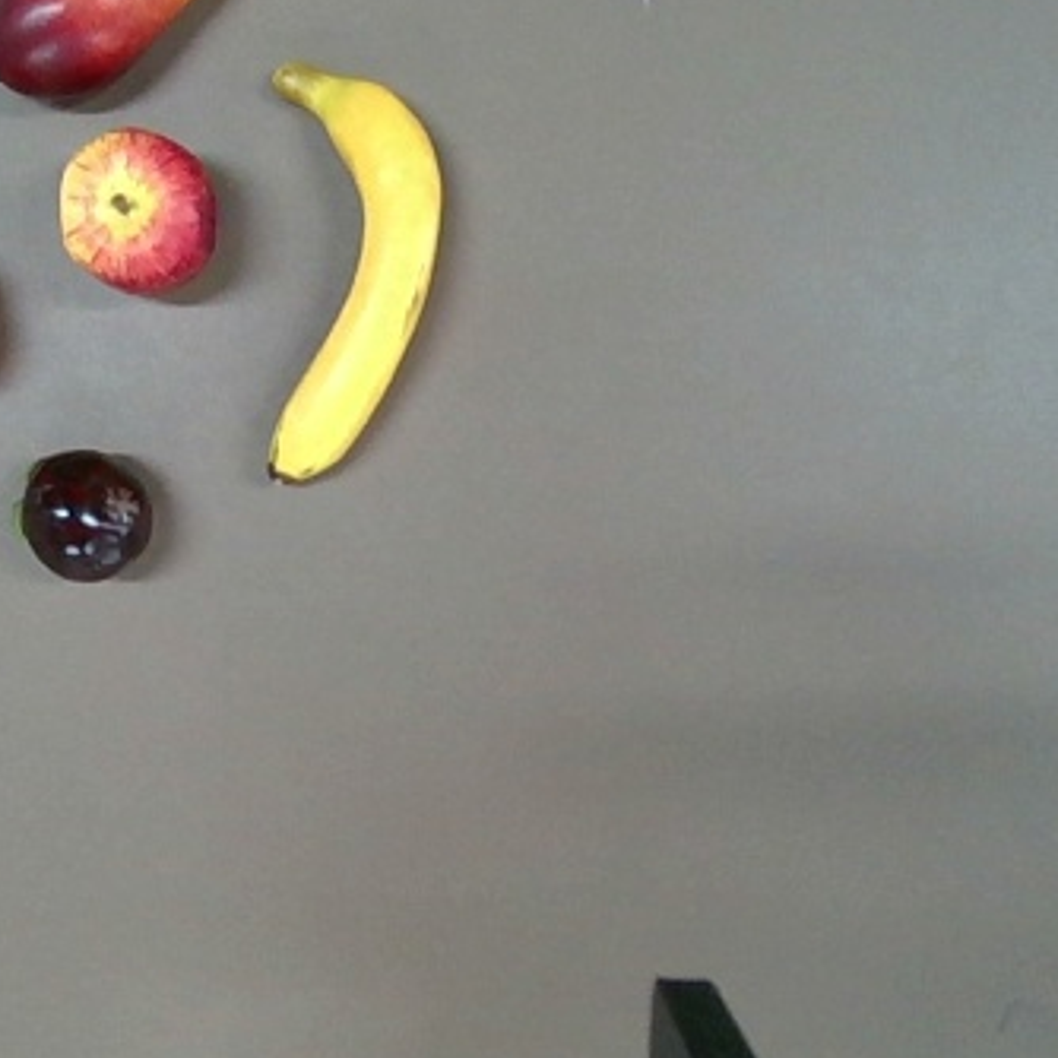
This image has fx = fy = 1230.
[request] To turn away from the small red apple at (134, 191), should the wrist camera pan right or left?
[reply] right
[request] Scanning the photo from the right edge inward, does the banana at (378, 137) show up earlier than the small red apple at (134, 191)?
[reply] yes
